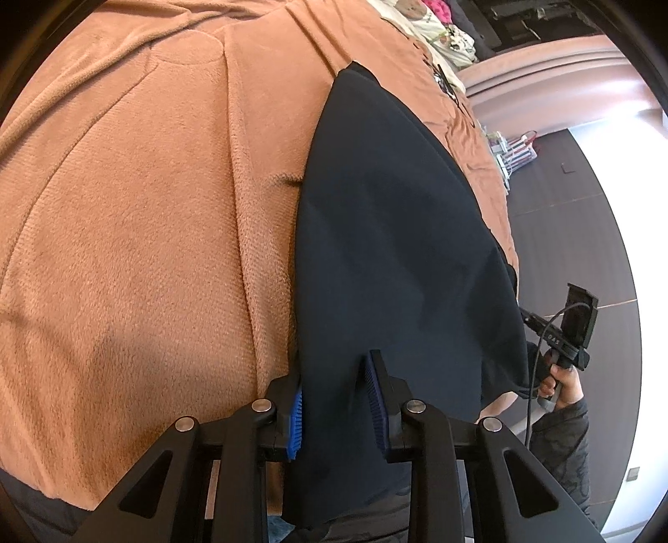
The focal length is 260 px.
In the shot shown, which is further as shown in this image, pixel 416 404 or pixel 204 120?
pixel 204 120

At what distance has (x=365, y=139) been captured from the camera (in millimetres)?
152

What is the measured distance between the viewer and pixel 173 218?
0.092 m

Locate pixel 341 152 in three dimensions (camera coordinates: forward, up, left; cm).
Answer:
(14.2, 8.4, -0.4)

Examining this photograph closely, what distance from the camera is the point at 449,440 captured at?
5.8 cm

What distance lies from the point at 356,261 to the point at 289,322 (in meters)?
0.047

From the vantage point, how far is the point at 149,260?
0.272 feet

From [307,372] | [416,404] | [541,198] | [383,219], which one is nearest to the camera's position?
[416,404]

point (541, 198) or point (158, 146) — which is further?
point (541, 198)

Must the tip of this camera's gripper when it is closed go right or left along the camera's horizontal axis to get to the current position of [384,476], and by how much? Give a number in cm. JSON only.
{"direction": "right", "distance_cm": 2.9}

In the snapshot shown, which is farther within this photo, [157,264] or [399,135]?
[399,135]

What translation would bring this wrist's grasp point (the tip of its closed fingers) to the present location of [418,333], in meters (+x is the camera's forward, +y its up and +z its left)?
(0.027, 0.007, -0.054)

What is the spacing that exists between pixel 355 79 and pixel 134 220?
19.7 centimetres

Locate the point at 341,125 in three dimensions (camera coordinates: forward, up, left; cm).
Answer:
(14.8, 11.0, -0.4)

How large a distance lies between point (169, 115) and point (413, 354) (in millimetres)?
198

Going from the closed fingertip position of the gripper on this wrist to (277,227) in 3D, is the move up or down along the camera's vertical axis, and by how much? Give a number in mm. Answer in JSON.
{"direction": "up", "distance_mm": 66}

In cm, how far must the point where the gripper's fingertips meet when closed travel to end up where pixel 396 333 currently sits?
4.0

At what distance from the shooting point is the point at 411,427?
7.1cm

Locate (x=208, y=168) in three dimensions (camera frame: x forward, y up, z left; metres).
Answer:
(0.106, 0.059, 0.062)

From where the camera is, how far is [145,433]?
6.8 cm

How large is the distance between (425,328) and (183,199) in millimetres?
159

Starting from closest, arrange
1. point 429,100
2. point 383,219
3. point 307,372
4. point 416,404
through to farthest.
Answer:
point 416,404, point 307,372, point 383,219, point 429,100

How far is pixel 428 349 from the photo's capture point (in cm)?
16.2

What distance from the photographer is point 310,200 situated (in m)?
0.128

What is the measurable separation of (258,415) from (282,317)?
0.169ft

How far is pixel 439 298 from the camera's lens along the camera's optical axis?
17.3cm

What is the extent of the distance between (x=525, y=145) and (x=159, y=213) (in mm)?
1957
